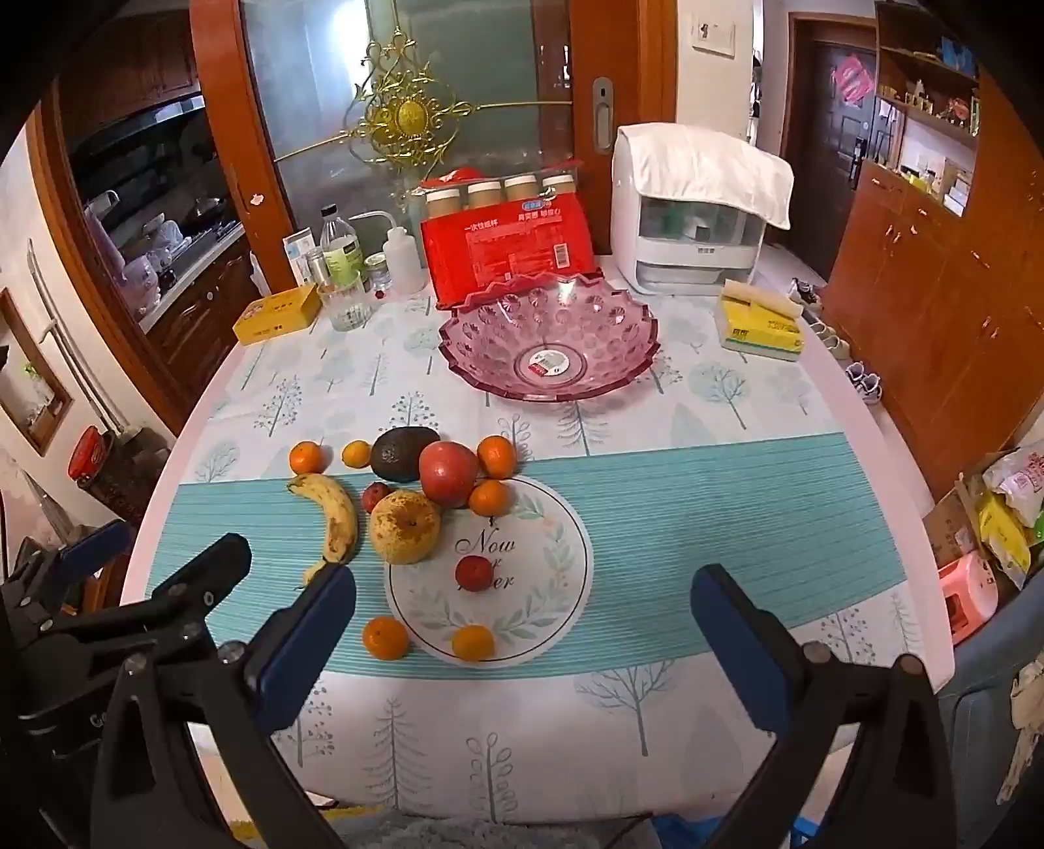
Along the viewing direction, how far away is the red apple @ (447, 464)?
368 millimeters.
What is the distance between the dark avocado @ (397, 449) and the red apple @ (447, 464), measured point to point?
69 millimeters.
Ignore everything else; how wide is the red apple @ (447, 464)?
55 millimeters.
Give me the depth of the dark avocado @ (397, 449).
399 millimeters.
